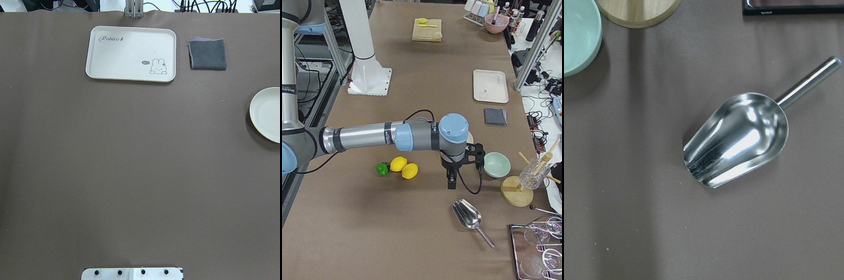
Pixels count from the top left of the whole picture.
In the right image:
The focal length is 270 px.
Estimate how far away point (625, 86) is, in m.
0.410
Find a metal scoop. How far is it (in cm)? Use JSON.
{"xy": [739, 146], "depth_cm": 36.8}
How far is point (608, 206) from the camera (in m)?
0.397
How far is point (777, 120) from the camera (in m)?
0.356
